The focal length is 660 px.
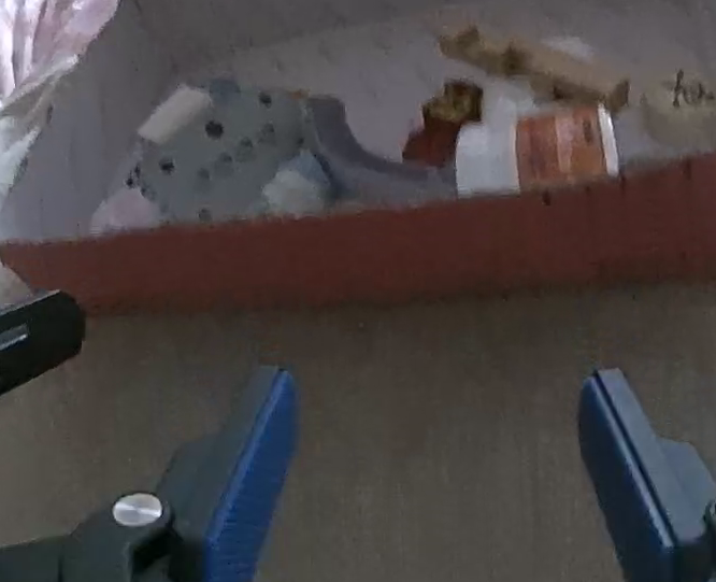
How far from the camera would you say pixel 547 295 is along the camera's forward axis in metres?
0.19

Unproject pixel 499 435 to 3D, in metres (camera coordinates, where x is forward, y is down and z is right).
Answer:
(0.170, 0.039, 0.037)

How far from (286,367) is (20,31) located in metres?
0.55

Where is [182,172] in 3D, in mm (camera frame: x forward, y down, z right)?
(227, -41, -63)

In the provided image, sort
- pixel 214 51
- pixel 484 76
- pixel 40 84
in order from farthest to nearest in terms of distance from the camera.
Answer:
pixel 40 84, pixel 214 51, pixel 484 76

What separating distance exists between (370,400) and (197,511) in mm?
110

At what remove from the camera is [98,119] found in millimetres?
295

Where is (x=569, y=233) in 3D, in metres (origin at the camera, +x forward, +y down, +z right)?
(0.161, -0.014, 0.054)

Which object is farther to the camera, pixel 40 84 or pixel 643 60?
pixel 40 84

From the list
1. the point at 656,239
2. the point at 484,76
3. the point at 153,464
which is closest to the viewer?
the point at 656,239

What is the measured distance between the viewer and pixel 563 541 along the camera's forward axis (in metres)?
0.15

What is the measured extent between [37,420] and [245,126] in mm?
142

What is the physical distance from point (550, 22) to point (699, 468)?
0.22 metres

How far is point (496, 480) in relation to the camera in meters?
0.16

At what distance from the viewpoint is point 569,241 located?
16.3 centimetres

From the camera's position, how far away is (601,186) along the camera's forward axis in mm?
145

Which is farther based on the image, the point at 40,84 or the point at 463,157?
the point at 40,84

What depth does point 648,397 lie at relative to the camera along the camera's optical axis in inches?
6.28

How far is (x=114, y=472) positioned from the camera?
211 mm

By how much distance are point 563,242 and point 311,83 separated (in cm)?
16.6

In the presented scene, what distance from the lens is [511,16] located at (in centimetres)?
26.3

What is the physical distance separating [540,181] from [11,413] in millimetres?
224

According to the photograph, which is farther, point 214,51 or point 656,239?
point 214,51
